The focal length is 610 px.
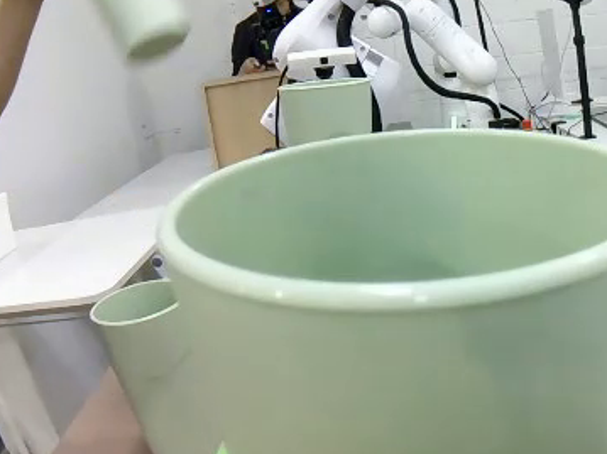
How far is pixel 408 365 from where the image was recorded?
0.07 meters

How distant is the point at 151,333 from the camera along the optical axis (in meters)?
0.47

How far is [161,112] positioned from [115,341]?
10.787 feet

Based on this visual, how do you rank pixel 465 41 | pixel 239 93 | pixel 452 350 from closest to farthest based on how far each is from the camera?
pixel 452 350, pixel 465 41, pixel 239 93

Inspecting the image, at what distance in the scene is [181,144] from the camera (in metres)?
3.63

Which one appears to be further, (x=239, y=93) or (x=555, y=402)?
(x=239, y=93)

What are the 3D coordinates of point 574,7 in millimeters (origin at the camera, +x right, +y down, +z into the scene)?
(908, -758, 1858)

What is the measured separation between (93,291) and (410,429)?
3.531 ft

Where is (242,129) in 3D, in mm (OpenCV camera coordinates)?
(-245, -386, 2408)

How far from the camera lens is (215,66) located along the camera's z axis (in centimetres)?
348.5

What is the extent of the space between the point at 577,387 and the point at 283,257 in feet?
0.23

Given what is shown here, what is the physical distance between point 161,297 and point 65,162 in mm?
2128

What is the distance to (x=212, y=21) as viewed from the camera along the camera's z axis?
134.49 inches

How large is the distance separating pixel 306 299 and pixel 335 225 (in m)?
0.06

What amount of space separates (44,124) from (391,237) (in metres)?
2.48

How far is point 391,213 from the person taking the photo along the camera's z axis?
131 millimetres

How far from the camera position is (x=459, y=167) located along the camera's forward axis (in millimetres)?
125

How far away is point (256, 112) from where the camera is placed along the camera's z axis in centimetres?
237.3

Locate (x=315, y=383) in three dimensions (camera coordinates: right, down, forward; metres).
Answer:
(0.001, 0.019, 0.072)

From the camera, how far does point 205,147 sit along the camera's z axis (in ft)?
11.68

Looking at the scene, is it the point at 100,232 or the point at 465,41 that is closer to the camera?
the point at 100,232

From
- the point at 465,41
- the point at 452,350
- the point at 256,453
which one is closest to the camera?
the point at 452,350

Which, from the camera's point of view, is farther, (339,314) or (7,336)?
(7,336)
